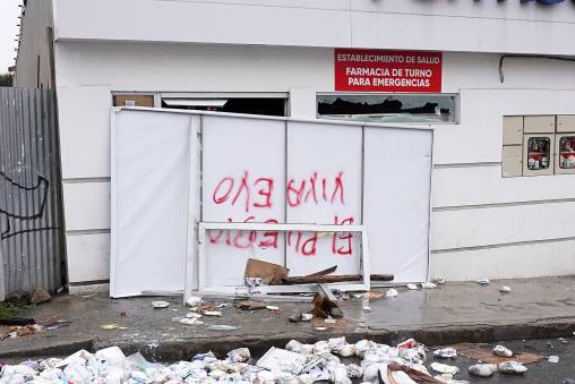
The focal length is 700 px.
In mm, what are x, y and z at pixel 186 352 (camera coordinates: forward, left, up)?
(6543, 959, -1522)

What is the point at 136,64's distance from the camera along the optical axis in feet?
27.6

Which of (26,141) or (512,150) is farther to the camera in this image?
(512,150)

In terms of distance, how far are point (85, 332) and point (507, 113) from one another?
6.72 meters

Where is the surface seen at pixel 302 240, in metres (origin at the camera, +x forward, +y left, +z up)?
(8.78, -0.19, -0.62)

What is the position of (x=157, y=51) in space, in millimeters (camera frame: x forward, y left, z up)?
(8488, 1553, 1677)

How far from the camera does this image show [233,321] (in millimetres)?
7343

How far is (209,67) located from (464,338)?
174 inches

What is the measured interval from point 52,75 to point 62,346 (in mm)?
3732

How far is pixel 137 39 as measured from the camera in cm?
815

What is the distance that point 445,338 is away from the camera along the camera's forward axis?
728cm

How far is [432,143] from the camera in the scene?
9435 millimetres

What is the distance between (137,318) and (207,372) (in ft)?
5.11

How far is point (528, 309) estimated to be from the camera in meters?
8.32

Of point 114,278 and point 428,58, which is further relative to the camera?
point 428,58

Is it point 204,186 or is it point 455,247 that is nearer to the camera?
point 204,186

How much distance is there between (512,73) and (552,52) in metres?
0.65

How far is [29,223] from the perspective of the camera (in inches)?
319

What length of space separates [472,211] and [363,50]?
281 centimetres

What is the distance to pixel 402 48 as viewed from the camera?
9411 mm

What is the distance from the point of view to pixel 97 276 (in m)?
8.34
